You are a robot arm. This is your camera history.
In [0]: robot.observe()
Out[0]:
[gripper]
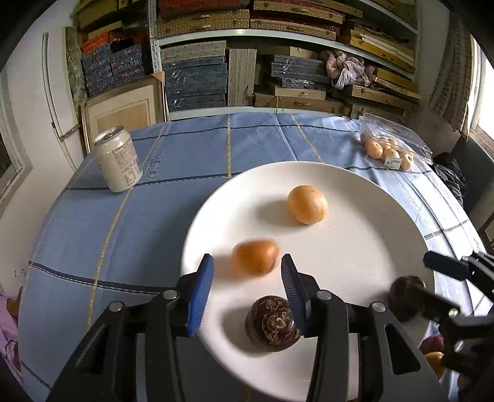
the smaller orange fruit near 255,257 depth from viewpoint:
5.4 inches
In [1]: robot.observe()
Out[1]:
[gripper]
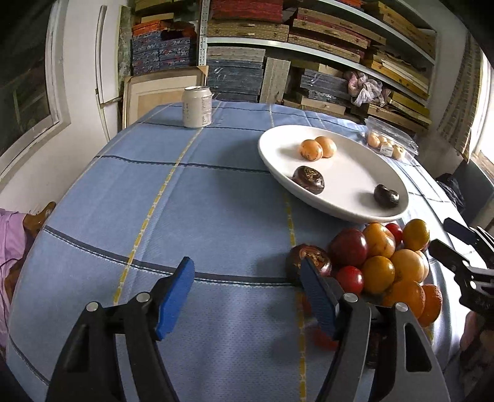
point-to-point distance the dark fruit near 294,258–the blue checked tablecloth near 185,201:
5.4 inches
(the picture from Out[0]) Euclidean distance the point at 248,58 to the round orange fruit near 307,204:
44.1 inches
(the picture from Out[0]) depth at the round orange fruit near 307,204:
7.3 inches
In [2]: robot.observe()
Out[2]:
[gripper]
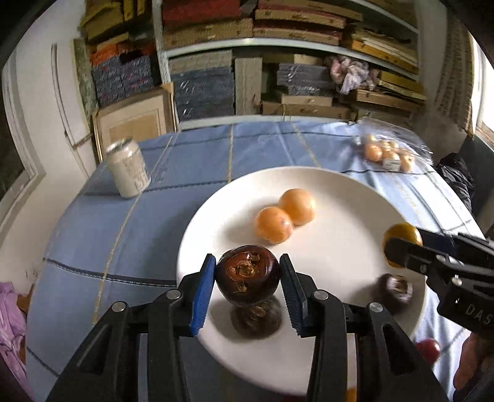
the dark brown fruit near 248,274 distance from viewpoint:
4.2 inches
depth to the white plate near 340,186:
9.2 inches
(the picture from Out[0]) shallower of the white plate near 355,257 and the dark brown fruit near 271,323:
the dark brown fruit
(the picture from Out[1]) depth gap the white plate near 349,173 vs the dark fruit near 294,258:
5.3 inches
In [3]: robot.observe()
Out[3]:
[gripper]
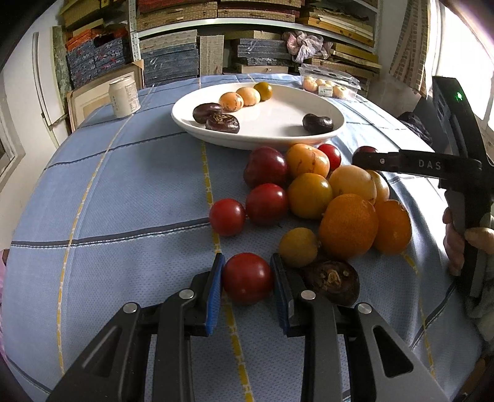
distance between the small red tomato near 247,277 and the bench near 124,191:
6.4 inches
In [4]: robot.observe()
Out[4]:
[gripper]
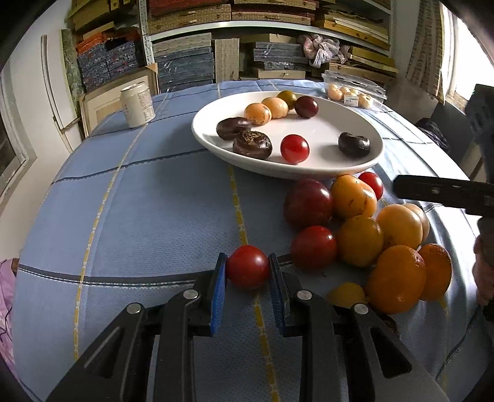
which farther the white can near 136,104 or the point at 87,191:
the white can near 136,104
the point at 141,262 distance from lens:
5.2 inches
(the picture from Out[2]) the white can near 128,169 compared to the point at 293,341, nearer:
the point at 293,341
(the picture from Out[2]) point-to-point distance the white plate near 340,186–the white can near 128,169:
12.2 inches
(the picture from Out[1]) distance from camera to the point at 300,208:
8.8 inches
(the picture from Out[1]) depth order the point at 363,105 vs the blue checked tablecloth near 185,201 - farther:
the point at 363,105
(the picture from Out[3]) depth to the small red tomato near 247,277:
3.8 inches
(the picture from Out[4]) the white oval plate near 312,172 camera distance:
5.6 inches
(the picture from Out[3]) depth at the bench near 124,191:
6.7 inches
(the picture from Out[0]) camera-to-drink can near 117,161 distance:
8.3 inches
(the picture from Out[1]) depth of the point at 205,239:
7.1 inches
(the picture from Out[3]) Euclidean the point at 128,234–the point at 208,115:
6.8 inches
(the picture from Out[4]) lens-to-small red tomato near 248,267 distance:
4.1 inches
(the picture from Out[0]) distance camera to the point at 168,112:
40.4 inches
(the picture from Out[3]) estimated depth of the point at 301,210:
5.5 inches
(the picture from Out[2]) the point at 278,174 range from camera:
9.7 inches
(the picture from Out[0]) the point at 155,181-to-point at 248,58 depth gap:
23.7 inches
